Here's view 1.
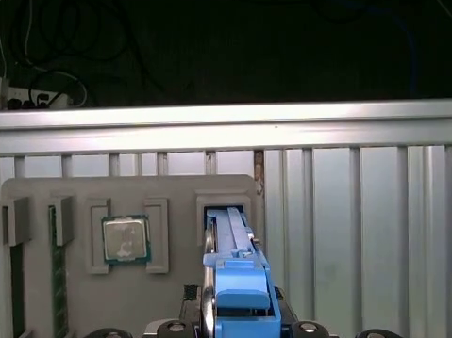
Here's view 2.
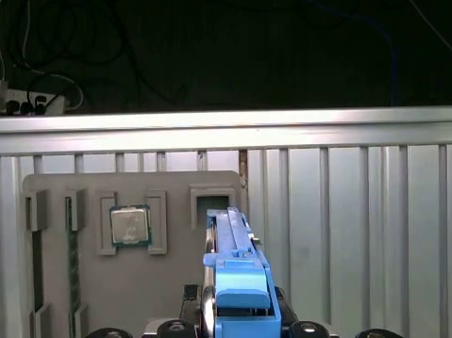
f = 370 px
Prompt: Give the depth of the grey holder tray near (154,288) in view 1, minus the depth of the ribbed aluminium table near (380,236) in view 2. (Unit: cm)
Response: -6.8 cm

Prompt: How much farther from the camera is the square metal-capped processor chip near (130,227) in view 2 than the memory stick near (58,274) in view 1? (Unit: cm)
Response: 5.5 cm

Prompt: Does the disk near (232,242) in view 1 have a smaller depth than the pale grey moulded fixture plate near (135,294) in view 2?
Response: Yes

